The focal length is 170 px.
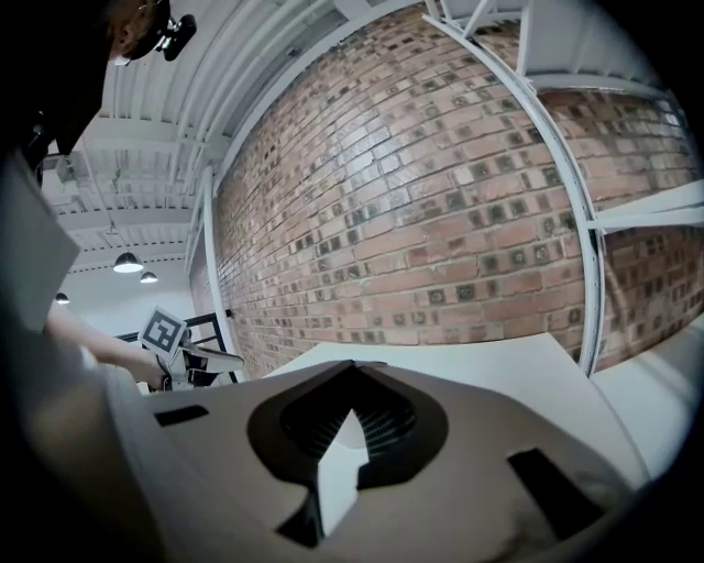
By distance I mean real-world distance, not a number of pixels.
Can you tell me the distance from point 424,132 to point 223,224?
1.839 m

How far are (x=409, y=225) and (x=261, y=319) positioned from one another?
3.669 ft

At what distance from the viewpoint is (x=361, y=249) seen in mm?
559

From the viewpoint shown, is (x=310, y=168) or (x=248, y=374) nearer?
(x=310, y=168)

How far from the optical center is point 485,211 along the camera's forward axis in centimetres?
34.1

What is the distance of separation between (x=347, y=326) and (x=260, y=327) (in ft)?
2.742

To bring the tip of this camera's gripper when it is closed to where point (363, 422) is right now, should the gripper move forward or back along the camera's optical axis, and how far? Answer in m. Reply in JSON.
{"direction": "back", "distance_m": 0.019}

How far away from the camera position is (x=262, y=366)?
4.091 feet

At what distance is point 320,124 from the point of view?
23.02 inches

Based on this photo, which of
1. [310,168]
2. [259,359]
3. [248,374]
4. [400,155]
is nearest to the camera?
[400,155]

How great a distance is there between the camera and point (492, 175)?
31.2 cm

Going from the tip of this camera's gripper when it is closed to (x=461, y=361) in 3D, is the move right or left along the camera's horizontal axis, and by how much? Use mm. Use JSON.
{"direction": "right", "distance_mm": 271}

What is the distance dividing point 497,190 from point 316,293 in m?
0.720

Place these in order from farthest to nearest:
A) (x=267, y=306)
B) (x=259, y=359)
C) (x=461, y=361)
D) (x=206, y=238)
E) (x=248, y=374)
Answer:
(x=248, y=374) → (x=206, y=238) → (x=259, y=359) → (x=267, y=306) → (x=461, y=361)

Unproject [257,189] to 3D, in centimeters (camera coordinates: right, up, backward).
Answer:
(-62.0, 57.8, -92.1)

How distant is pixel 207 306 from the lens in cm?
190.1

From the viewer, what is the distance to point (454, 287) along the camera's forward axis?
411 millimetres

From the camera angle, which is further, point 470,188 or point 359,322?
point 359,322

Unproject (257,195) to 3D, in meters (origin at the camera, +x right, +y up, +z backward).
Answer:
(-0.616, 0.538, -0.923)

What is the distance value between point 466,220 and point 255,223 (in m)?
1.123

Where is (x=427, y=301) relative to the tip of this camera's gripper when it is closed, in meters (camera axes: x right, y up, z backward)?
(0.223, -0.016, -0.352)

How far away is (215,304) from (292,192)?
1.459 m

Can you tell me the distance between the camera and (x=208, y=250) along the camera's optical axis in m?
1.375

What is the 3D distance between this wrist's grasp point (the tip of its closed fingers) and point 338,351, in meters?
0.542

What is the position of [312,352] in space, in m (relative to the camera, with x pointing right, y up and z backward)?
(-0.162, -0.299, -0.626)

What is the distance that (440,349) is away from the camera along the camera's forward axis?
427 millimetres

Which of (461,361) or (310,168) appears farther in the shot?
(310,168)
